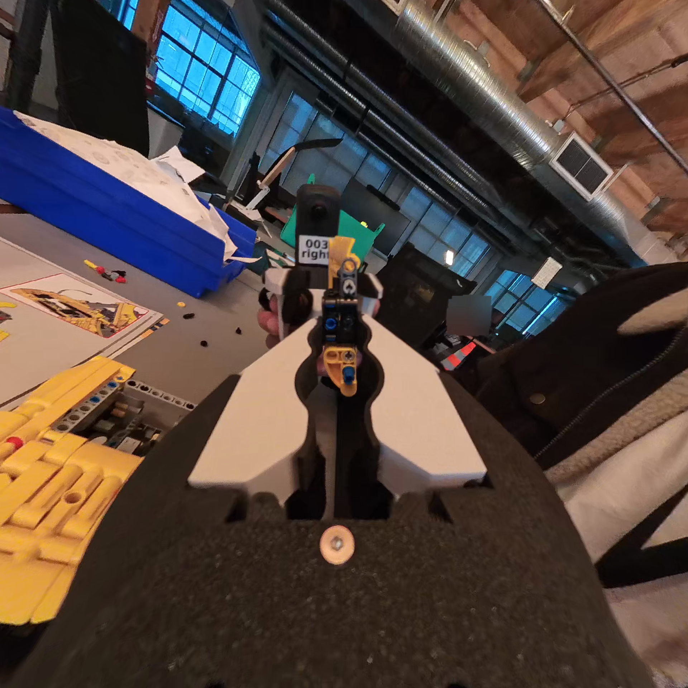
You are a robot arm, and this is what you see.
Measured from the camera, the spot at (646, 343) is 27.0cm away.
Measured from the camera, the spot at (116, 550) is 5.2cm away.
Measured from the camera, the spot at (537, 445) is 31.5cm away.
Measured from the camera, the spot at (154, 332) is 32.4cm away.
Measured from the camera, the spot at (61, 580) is 9.4cm away.
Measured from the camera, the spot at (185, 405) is 21.1cm away.
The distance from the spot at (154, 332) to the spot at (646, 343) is 49.8cm.
